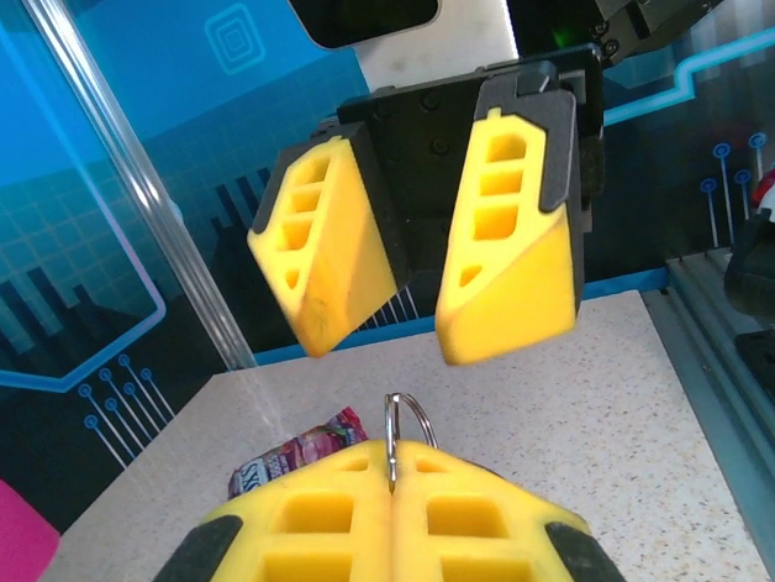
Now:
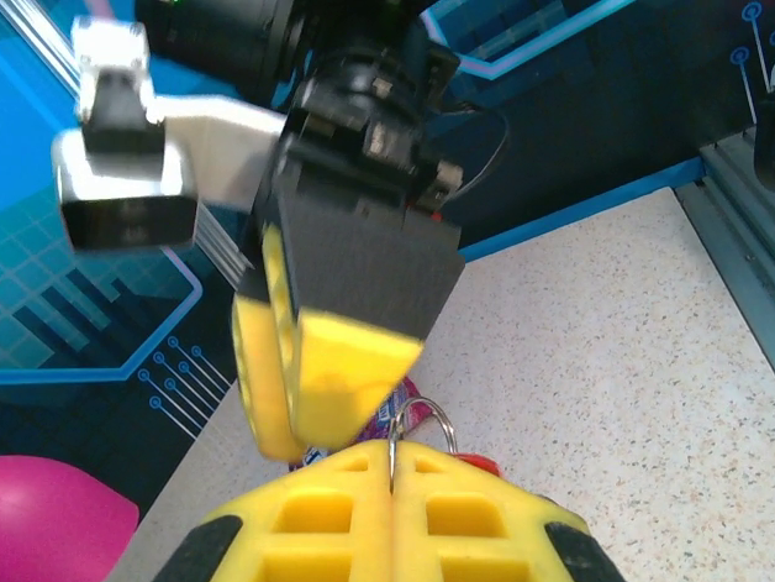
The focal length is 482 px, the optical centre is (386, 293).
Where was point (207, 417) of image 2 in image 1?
[143, 446]
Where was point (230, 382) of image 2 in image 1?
[174, 412]
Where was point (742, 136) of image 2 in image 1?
[704, 256]
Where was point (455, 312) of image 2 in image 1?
[422, 376]
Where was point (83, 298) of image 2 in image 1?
[39, 298]
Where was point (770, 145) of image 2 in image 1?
[738, 268]
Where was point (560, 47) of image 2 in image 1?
hidden
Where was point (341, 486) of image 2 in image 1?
on the gripper
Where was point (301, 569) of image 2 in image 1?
on the gripper
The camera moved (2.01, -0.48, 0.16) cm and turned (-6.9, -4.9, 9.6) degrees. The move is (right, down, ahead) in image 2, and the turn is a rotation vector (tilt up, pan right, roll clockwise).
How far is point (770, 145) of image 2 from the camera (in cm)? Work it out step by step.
In image 1: (738, 268)
Lens distortion: small
Without the rotation = (738, 268) rotated by (6.9, 4.9, -9.6) degrees = (799, 137)
Parallax in x = 799 − 770 = 29 px
Pixels from centre = 799 − 386 = 413 px
Depth = (focal length × move right − pixels from centre × move ahead) ÷ parallax = (482 × 2.01 − 413 × 0.16) ÷ 29 = (968.82 − 66.08) ÷ 29 = 902.74 ÷ 29 = 31.1 cm
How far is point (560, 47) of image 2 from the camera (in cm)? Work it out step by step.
In image 1: hidden, so can't triangulate
Estimated depth ≈ 57.1 cm
